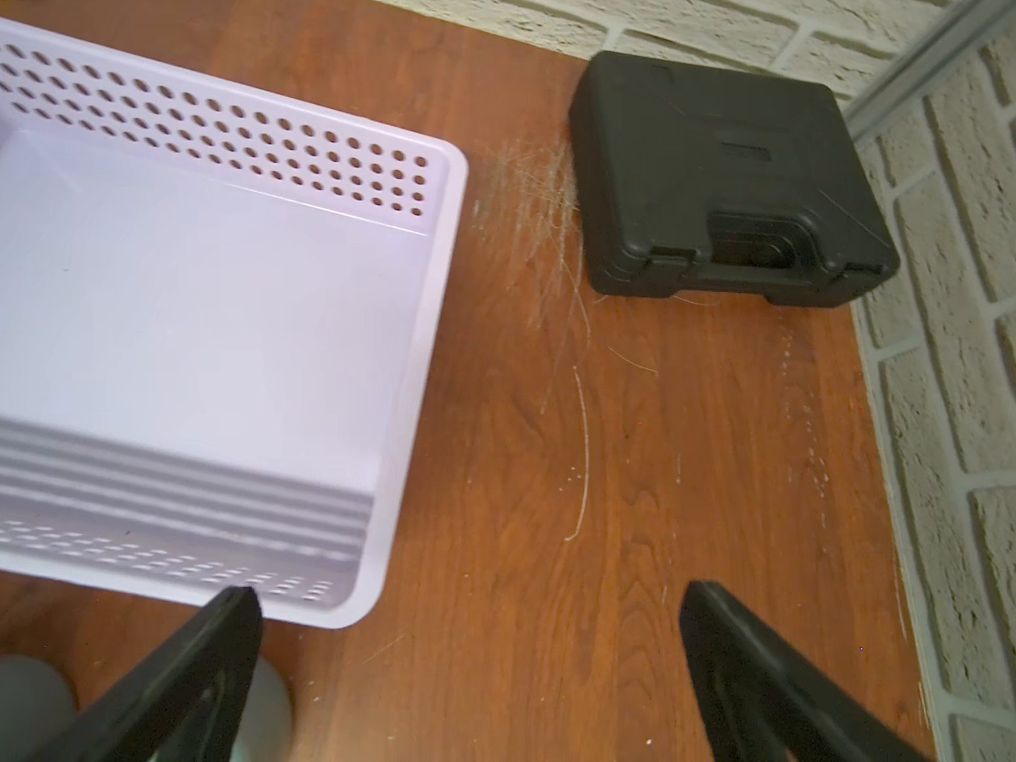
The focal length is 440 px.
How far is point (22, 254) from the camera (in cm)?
28.8
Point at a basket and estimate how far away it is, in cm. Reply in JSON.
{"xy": [158, 249], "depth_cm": 30.5}
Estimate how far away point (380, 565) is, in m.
0.193
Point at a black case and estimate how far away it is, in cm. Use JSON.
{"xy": [725, 194], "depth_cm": 33.0}
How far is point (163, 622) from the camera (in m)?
0.241
